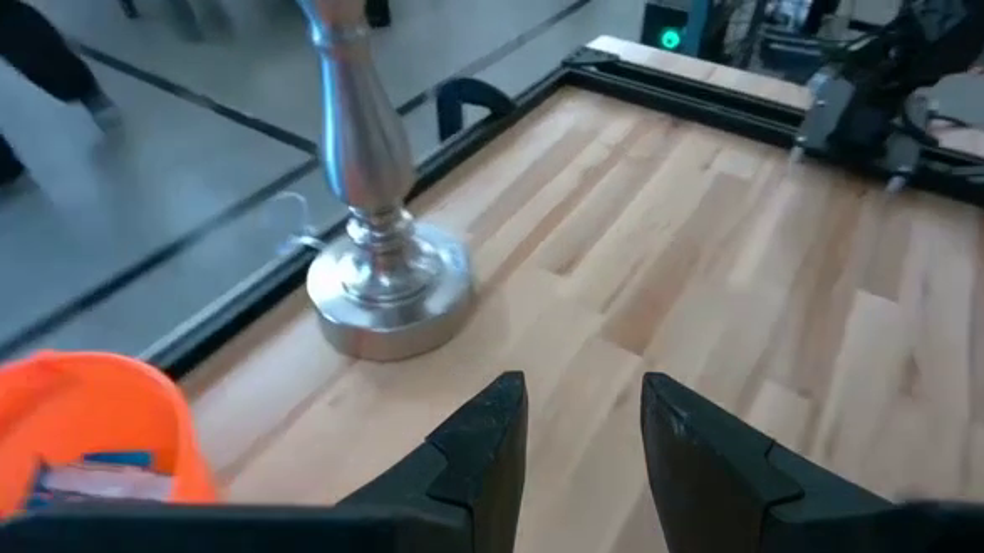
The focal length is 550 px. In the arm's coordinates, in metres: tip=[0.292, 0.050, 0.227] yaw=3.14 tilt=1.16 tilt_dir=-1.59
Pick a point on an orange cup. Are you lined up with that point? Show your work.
Orange cup: pixel (88, 401)
Where the gripper would land if lowered vertically: below the picture
Gap right in the picture ≈ -0.239 m
Gap up in the picture ≈ 0.101 m
Picture right, in the arm's axes = (cos(yaw), sin(yaw)) = (cos(3.14), sin(3.14)) = (-1.000, 0.002)
Picture up, in the arm's axes = (-sin(yaw), cos(yaw)) = (-0.002, -1.000)
Move = gap right × picture right + gap up × picture up = -0.239 × (-1.000, 0.002) + 0.101 × (-0.002, -1.000) = (0.239, -0.101) m
New position = tip + move = (0.292, 0.050) + (0.239, -0.101) = (0.531, -0.051) m
Length of the move = √(0.239² + (-0.101)²) = 0.259 m
Lined up (within 0.02 m)? 0.259 ≥ 0.02, so no
